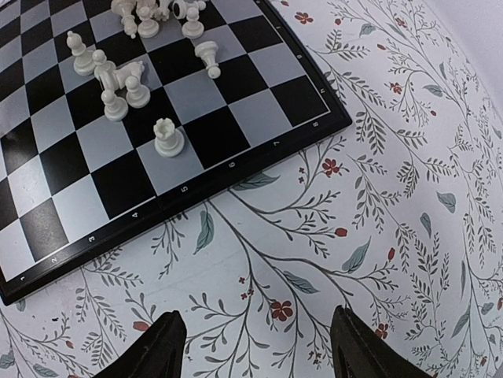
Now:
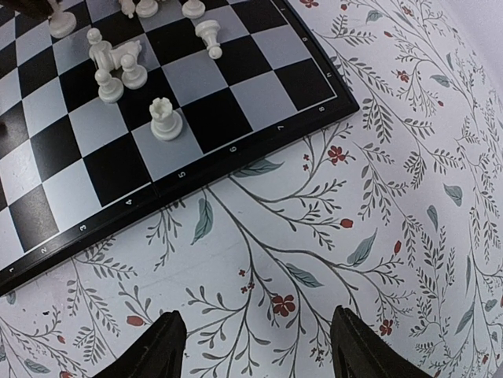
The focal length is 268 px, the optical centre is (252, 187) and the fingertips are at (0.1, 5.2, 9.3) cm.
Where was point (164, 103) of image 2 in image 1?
[167, 123]
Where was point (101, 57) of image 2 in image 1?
[106, 77]
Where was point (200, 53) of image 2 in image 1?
[199, 72]
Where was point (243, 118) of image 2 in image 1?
[241, 135]
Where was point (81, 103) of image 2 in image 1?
[88, 121]
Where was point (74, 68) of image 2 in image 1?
[80, 86]
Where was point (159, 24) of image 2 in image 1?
[160, 44]
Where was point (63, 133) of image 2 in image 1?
[71, 149]
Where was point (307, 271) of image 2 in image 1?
[304, 278]
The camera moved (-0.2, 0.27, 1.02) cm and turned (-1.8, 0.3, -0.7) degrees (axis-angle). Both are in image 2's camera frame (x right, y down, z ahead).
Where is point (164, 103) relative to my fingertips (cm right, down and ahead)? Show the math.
Same point in image 1: (167, 123)
Lens distortion: too large to triangulate
Estimated depth ~ 11.8 cm
Right of the camera ~ -4.2 cm
Down from the camera ~ -4.0 cm
Offset = (right, down, depth) - fingertips = (-4.2, -4.0, 11.8) - (0.1, 5.2, 9.3) = (-4.3, -9.2, 2.5) cm
Between the fingers? no
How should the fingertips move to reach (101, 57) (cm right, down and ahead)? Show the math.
Same point in image 1: (106, 77)
Lens distortion: too large to triangulate
Estimated depth ~ 12.4 cm
Right of the camera ~ -8.6 cm
Down from the camera ~ -7.4 cm
Offset = (right, down, depth) - fingertips = (-8.6, -7.4, 12.4) - (0.1, 5.2, 9.3) = (-8.7, -12.6, 3.1) cm
Between the fingers? no
